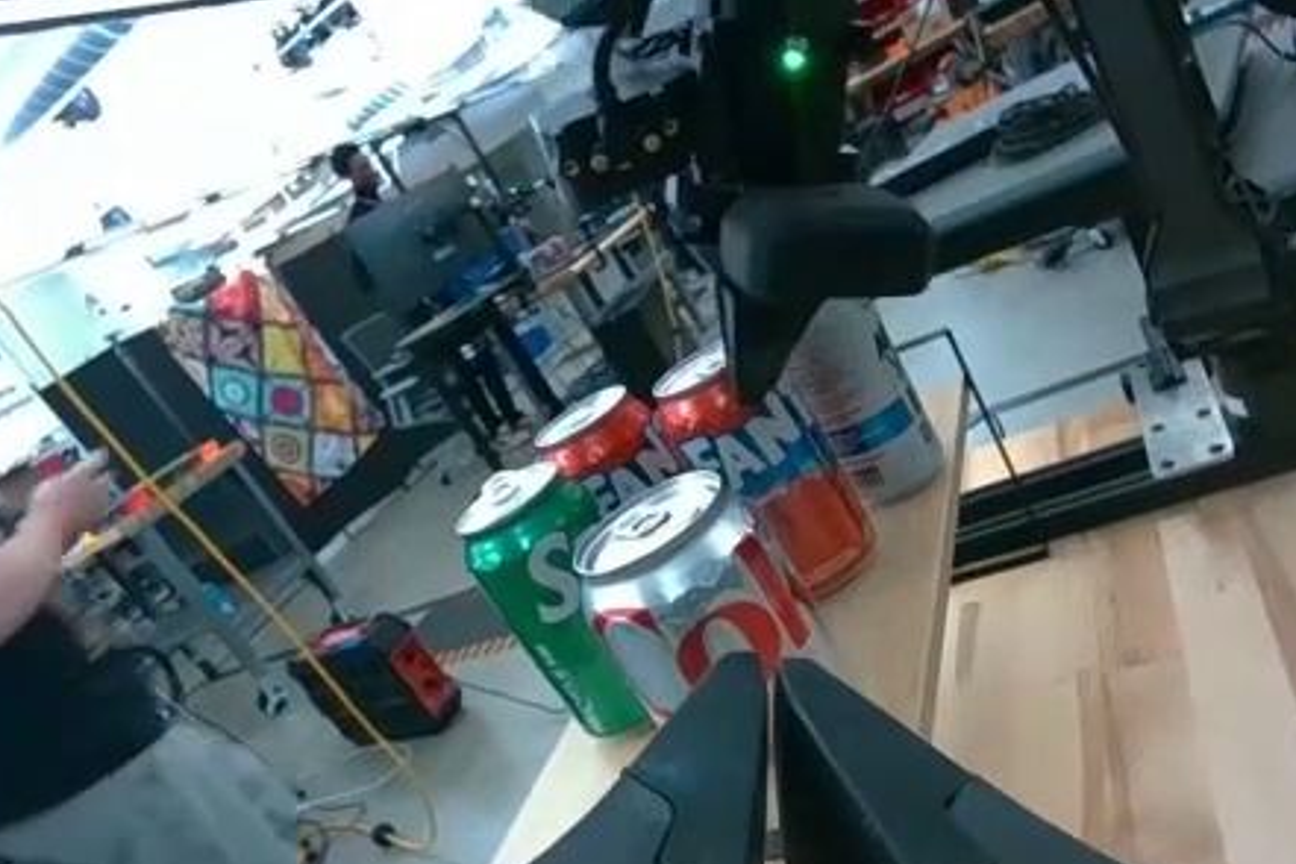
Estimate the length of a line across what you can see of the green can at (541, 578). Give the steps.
Physical span ≈ 12.0 cm
Edges: (515, 471), (576, 719)
Span in the image = √((576 - 515)² + (719 - 471)²) = 255 px
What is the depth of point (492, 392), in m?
4.62
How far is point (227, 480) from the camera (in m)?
4.14
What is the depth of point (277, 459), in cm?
517.8
